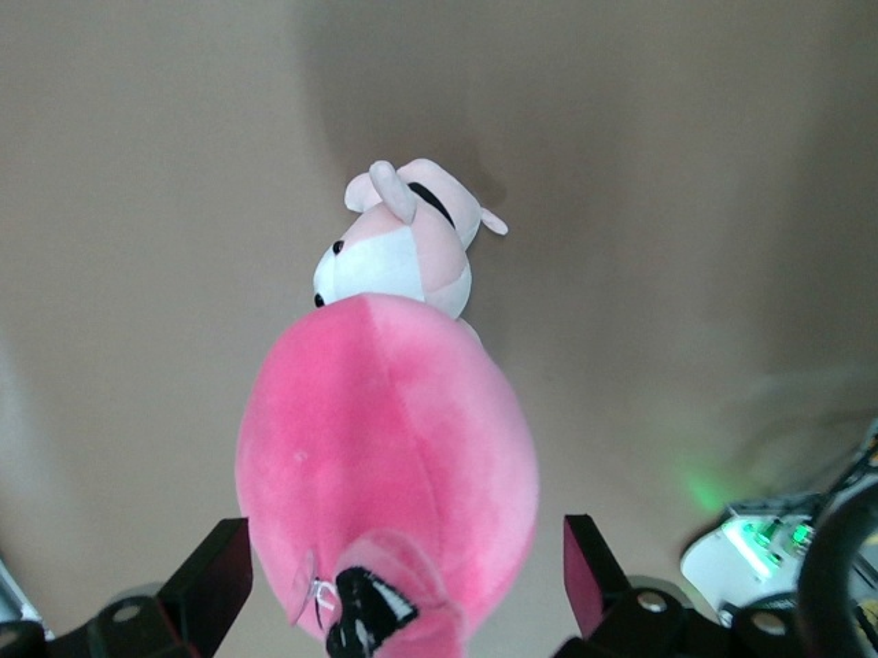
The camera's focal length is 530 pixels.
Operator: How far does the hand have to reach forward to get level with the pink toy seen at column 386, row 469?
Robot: I'd say 0.9 cm.
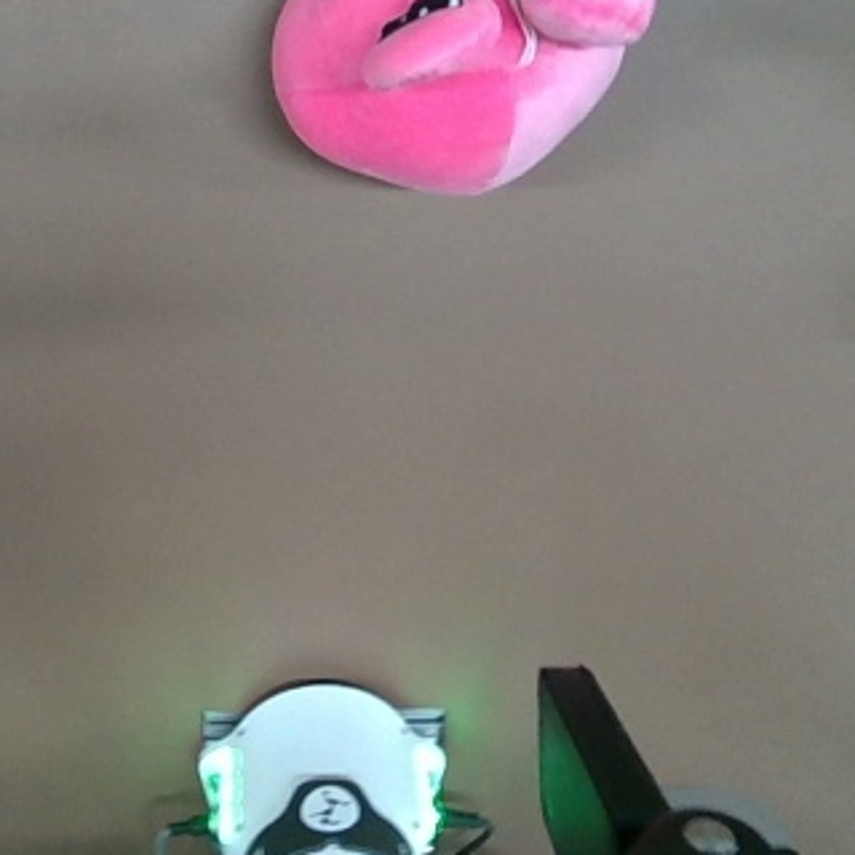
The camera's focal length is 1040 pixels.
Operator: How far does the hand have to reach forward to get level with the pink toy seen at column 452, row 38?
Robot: I'd say 31.7 cm.
